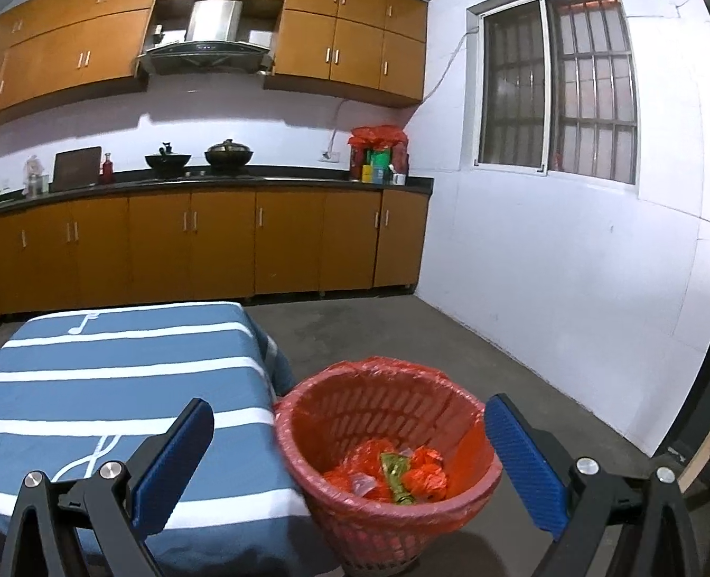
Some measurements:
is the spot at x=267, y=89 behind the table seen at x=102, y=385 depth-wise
yes
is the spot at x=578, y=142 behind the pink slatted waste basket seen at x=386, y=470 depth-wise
yes
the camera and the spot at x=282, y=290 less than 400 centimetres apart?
yes
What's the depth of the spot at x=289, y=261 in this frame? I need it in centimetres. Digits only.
195.8
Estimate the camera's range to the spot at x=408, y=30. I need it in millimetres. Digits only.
1901
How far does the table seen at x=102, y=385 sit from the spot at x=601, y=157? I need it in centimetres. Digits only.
198.4
